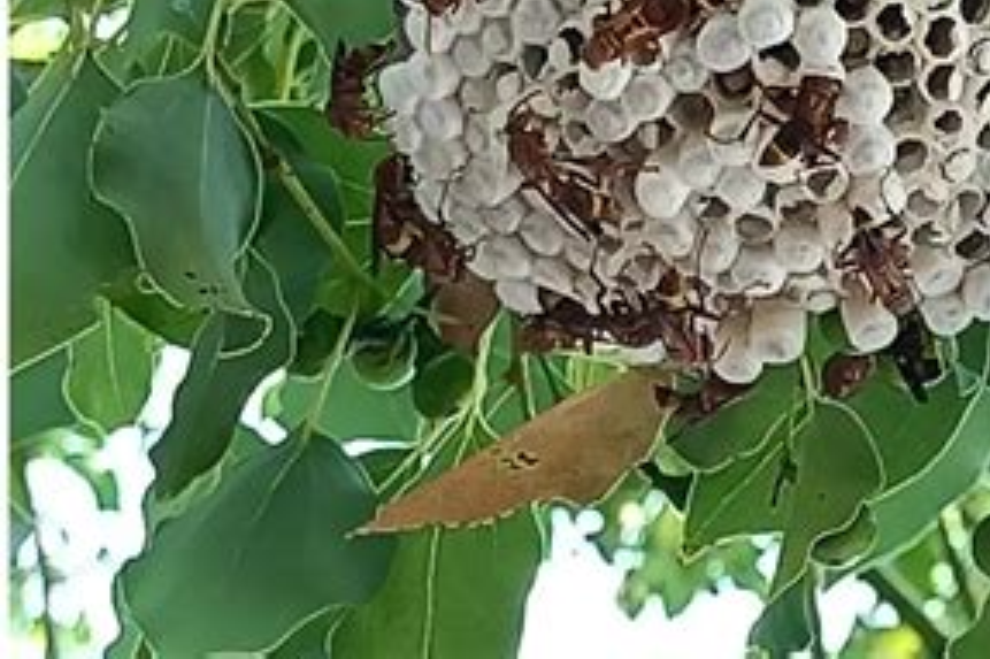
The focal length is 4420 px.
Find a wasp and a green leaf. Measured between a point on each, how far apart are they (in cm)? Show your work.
Wasp: at (563, 177), depth ≈ 69.0 cm
Green leaf: at (60, 212), depth ≈ 73.4 cm
Offset across the image ≈ 8.7 cm
Depth offset = 73.4 - 69.0 = 4.4 cm
Straight-line distance = √(offset across the image² + depth offset²) = √(8.7² + 4.4²) = 9.7 cm
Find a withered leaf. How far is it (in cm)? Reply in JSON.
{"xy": [539, 460], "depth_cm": 73.9}
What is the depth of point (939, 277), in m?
0.70
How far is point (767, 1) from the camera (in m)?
0.67
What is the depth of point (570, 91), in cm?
68.3
